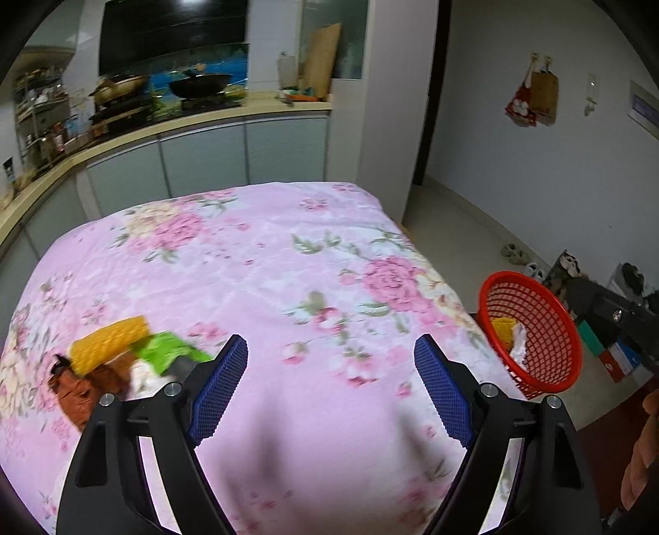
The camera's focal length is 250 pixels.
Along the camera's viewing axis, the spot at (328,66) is 82.6 centimetres out.
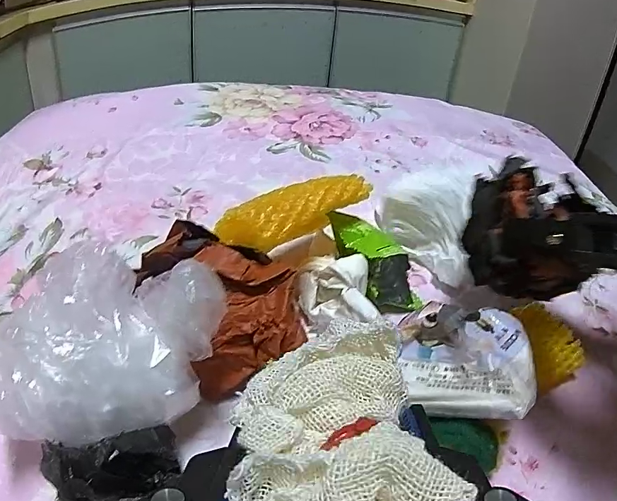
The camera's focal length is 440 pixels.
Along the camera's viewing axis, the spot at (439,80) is 118.4 centimetres out.
